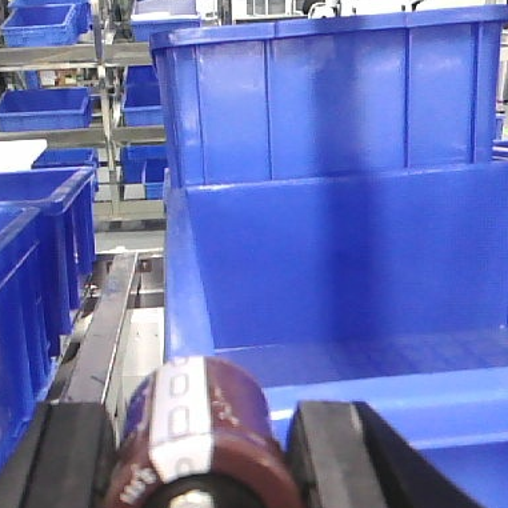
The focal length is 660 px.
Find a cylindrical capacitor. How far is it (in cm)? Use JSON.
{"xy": [204, 506], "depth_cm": 9.4}
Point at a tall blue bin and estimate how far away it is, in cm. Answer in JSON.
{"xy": [328, 98], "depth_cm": 62.5}
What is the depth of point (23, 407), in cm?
53.5
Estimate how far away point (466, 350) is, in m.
0.61
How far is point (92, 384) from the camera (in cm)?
60.2
